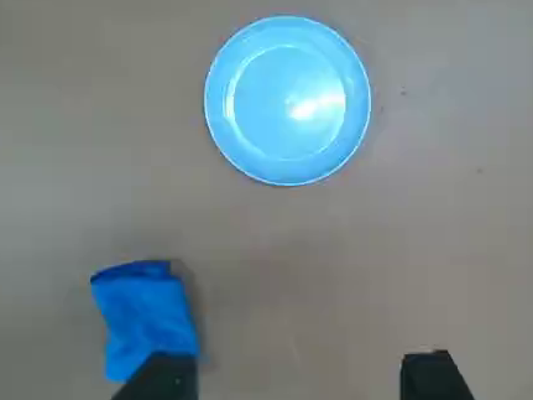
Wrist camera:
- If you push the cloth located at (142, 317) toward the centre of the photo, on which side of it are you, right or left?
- left
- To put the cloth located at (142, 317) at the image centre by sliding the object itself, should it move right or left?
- right
